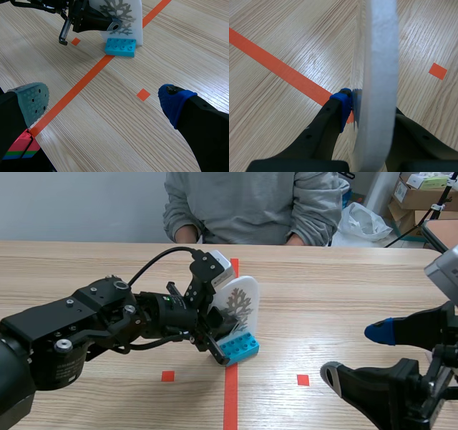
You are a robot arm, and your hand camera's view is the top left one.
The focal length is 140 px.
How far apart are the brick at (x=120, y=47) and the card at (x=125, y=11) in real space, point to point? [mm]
Roughly 79 mm.

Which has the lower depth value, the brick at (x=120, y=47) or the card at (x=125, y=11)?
The card is closest.

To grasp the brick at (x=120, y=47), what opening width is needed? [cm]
About 3.8 cm across.

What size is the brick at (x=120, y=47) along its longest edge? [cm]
close to 6.6 cm

